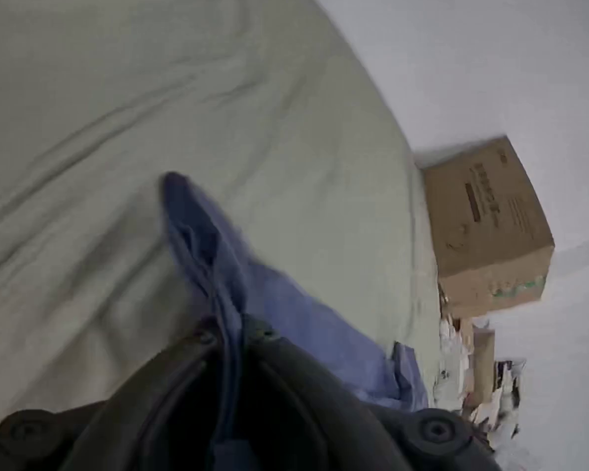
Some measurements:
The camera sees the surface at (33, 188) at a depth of 3.9 inches.
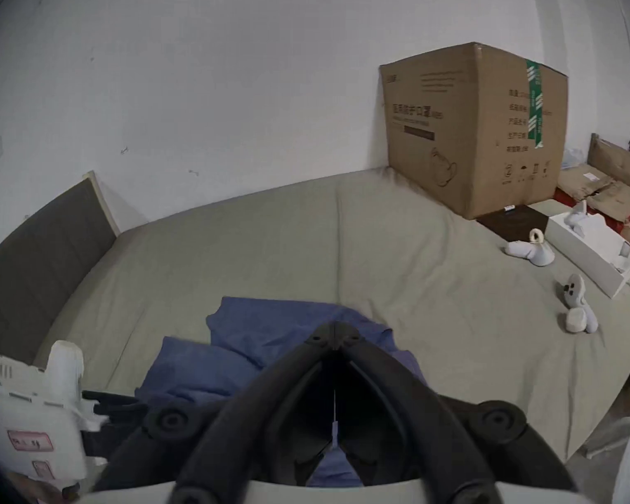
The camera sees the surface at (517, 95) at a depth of 14.5 inches.
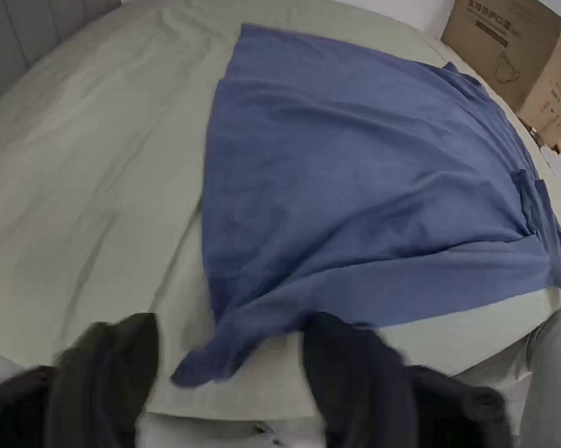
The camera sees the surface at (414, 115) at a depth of 11.1 inches.
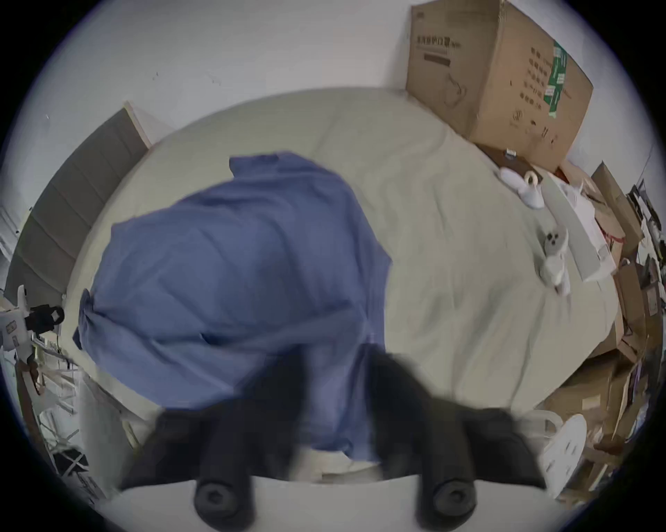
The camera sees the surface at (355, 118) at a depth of 17.1 inches.
